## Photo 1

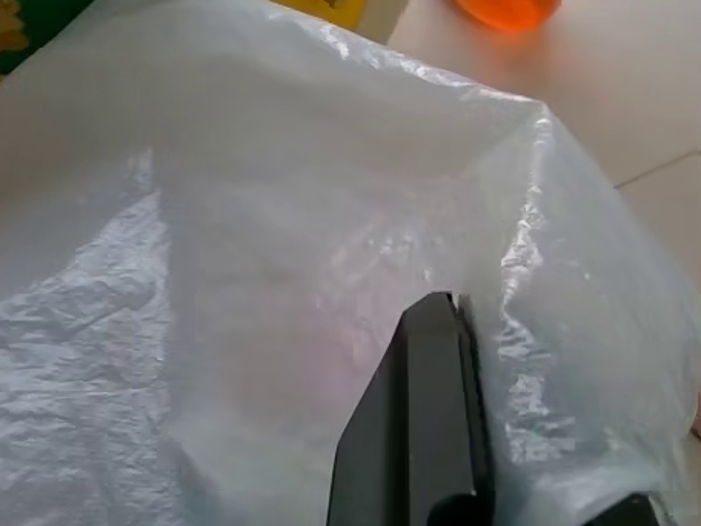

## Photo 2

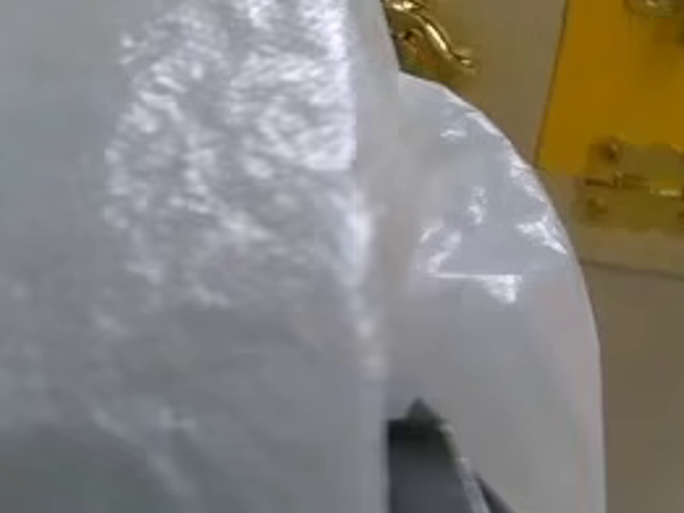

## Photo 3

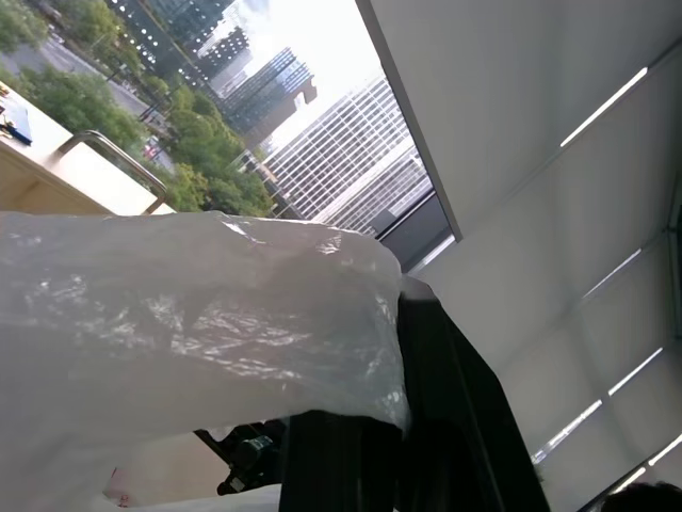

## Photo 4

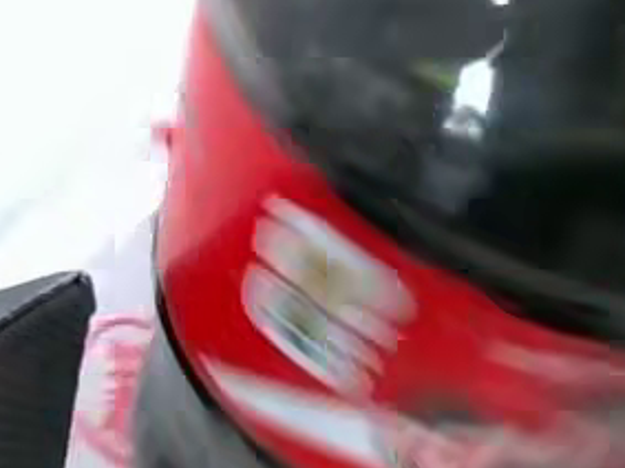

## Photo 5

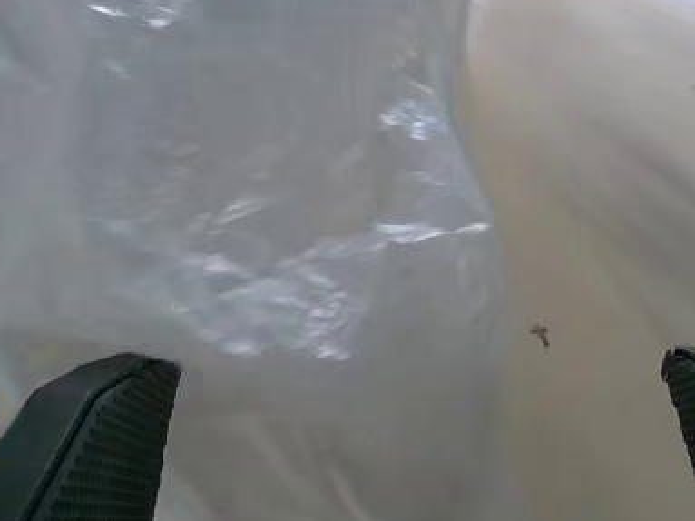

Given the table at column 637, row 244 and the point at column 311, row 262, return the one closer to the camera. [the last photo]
point at column 311, row 262

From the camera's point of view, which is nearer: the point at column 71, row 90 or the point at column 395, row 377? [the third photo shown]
point at column 395, row 377

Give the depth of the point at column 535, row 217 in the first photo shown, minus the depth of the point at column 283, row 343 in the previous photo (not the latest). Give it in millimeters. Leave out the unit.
23

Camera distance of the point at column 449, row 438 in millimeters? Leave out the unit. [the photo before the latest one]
64

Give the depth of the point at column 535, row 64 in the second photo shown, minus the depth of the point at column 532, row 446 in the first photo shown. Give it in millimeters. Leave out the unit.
151

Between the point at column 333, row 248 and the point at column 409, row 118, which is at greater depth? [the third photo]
point at column 409, row 118

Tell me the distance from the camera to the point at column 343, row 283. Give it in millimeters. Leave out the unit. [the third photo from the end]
72

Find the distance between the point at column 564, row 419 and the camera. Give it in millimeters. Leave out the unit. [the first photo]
64

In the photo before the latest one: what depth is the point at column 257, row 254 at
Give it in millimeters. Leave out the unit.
67

